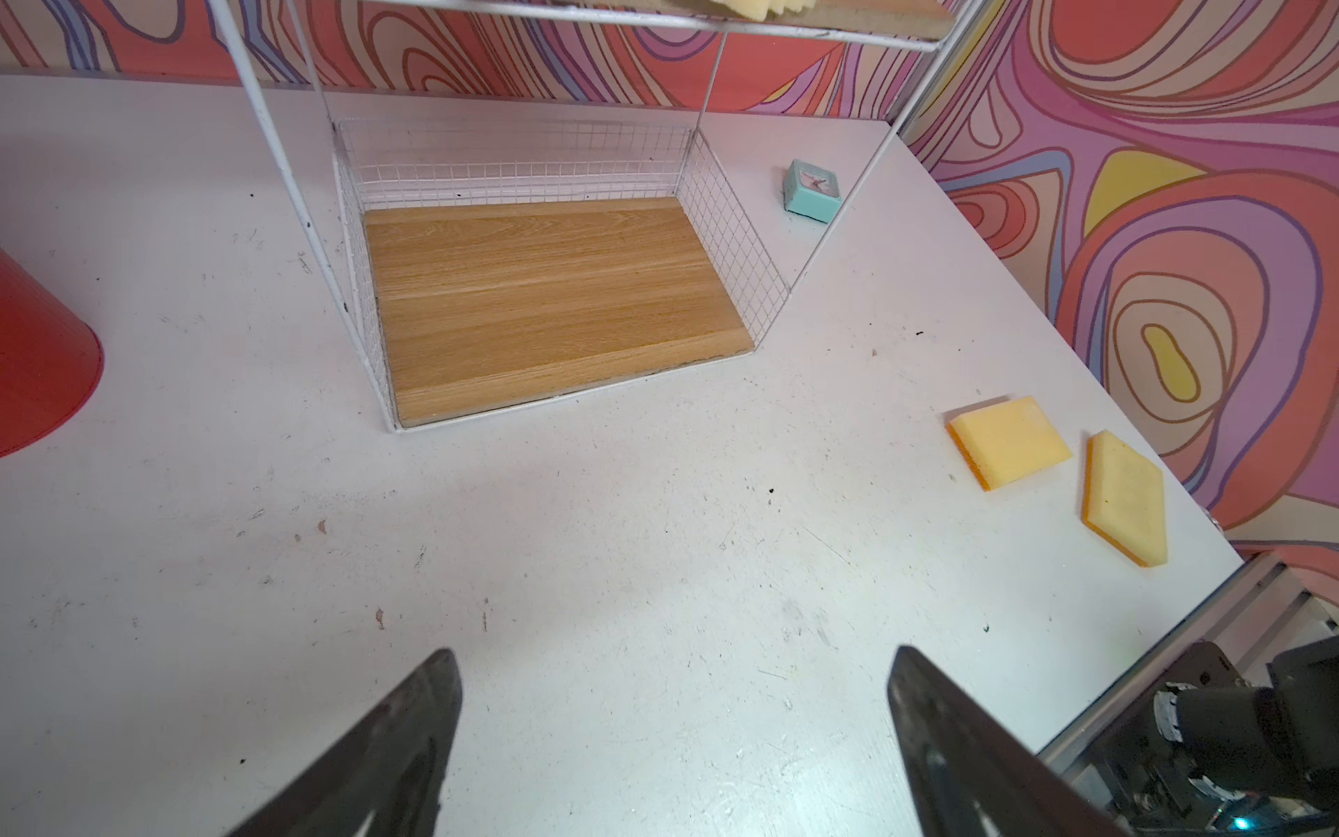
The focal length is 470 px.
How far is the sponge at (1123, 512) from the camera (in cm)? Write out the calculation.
True span ≈ 11.9 cm
Edge pixels: (1119, 438), (1126, 555)
Span in pixels = √((1126 - 1119)² + (555 - 438)²) = 117 px
Depth = focal length · true span / span in pixels = 470 · 11.9 / 117 = 47.8 cm
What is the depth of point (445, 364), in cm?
33.5
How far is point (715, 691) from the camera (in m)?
0.297
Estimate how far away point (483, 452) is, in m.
0.327
